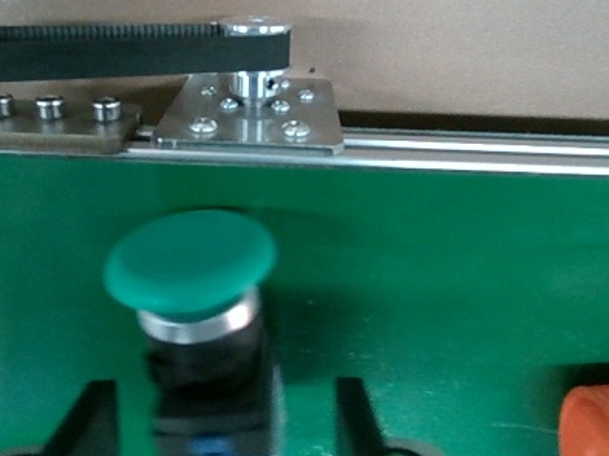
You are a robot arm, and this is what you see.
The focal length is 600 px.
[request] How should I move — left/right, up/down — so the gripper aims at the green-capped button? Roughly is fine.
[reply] 1 centimeter to the left / 4 centimeters up
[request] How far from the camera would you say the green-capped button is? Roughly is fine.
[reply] 14 centimeters
